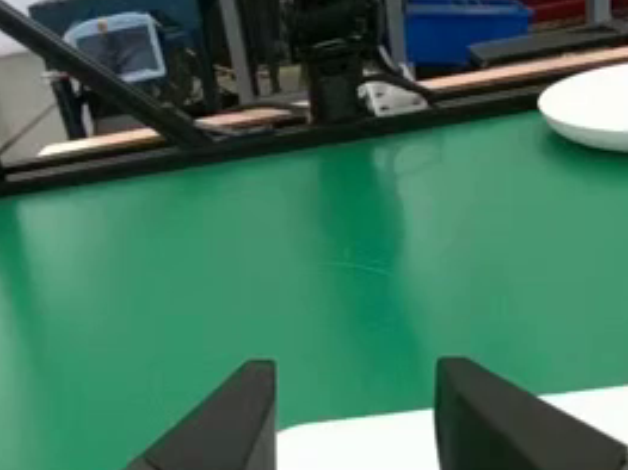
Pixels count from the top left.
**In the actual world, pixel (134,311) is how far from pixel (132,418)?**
11.5 centimeters

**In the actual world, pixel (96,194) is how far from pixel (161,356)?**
31.7 centimeters

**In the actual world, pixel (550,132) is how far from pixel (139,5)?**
222.9 centimeters

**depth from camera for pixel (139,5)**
262.2 centimeters

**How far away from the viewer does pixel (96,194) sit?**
70.8 centimeters

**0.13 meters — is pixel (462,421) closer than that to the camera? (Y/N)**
Y

